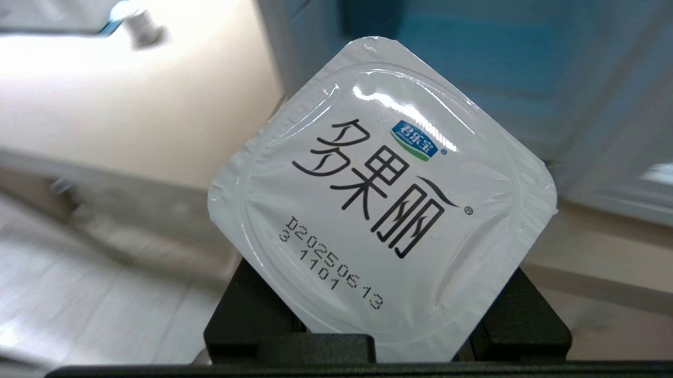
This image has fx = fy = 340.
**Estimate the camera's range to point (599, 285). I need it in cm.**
37.3 cm

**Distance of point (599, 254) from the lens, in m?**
0.373 m

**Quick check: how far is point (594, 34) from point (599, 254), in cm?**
23.1 cm

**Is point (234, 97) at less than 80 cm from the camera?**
yes

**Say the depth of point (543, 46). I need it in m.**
0.462 m

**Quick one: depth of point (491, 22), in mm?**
498 mm

